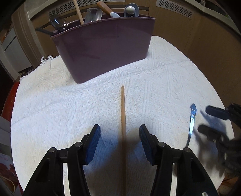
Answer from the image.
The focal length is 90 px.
closer one? the white towel located at x=60, y=105 / the surface at x=157, y=66
1: the white towel located at x=60, y=105
2: the surface at x=157, y=66
-> 1
closer one? the surface at x=124, y=88 / the long wooden stick located at x=123, y=113
1: the long wooden stick located at x=123, y=113
2: the surface at x=124, y=88
-> 1
closer one? the surface at x=135, y=163 / the purple utensil holder located at x=105, y=50
1: the surface at x=135, y=163
2: the purple utensil holder located at x=105, y=50
-> 1
closer one? the surface at x=164, y=95 / the surface at x=171, y=77
1: the surface at x=171, y=77
2: the surface at x=164, y=95
-> 2
Please estimate how far the white towel located at x=60, y=105 lies from the long wooden stick located at x=123, y=113.
1: 192 mm
2: 559 mm
3: 328 mm
4: 113 mm
-> 4
